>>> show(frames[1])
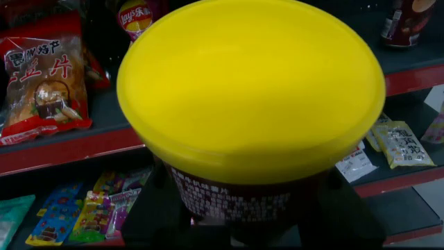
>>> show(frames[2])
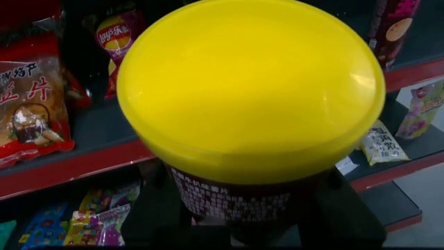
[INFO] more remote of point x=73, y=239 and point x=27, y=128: point x=73, y=239
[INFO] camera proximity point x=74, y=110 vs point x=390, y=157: point x=74, y=110
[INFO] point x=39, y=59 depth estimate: 43.9 centimeters
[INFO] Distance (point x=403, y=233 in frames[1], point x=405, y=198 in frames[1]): 16.5 centimeters
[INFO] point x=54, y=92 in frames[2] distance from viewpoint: 42.8 centimeters
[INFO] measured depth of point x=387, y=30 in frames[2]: 42.1 centimeters
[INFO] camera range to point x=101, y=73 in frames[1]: 52.1 centimeters
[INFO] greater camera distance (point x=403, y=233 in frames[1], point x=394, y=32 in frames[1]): point x=403, y=233 in frames[1]
